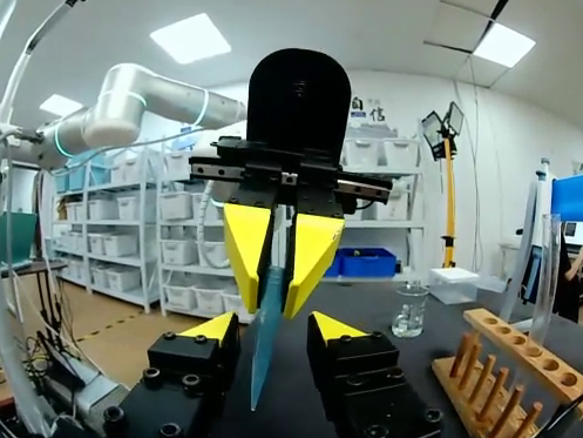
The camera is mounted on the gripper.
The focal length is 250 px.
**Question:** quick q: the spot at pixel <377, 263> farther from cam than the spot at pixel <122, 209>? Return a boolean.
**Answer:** False

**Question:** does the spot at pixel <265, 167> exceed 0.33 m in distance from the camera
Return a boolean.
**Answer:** False

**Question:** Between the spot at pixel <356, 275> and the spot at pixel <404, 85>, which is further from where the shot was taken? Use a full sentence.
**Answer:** Ranking the spot at pixel <404, 85> and the spot at pixel <356, 275> by depth, the farther comes out as the spot at pixel <404, 85>.

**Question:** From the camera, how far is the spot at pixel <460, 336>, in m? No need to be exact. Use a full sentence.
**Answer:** The distance between the lens and the spot at pixel <460, 336> is 0.3 m.

